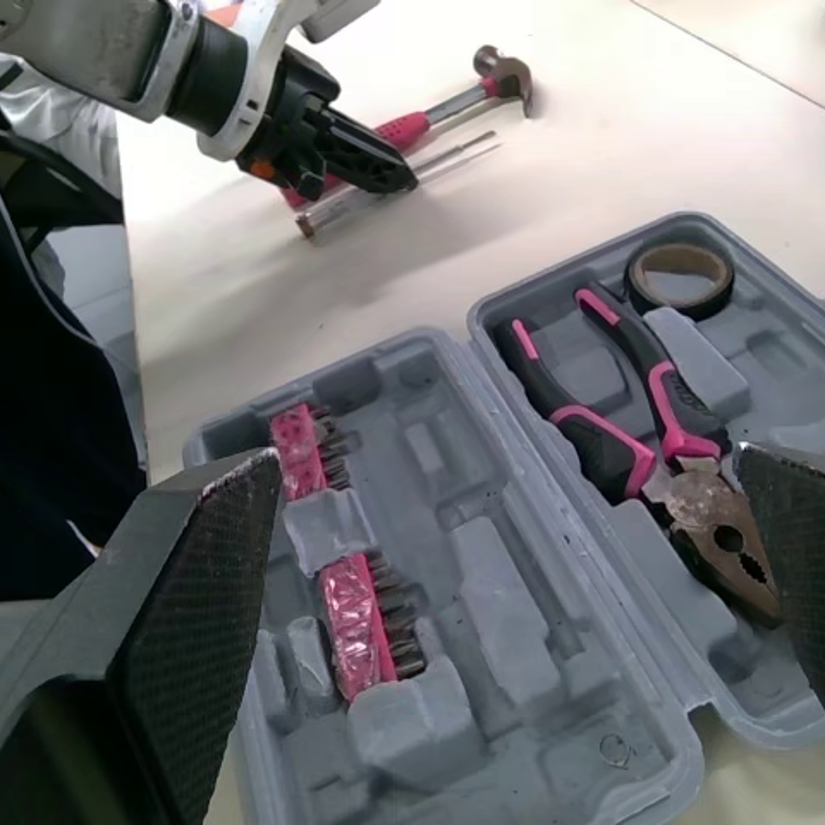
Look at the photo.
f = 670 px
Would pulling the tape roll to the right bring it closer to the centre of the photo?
no
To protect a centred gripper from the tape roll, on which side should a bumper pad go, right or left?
right
